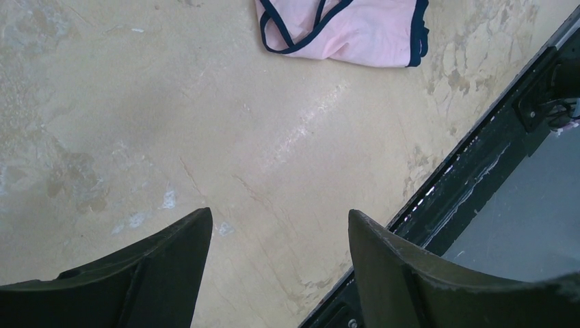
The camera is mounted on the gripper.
the pink fabric located at x=363, y=37 offset left or right of the jaws (meters; use signs: + is right) = 0.084
forward fingertip travel left to the pink fabric located at x=363, y=37 (meters) = 0.242
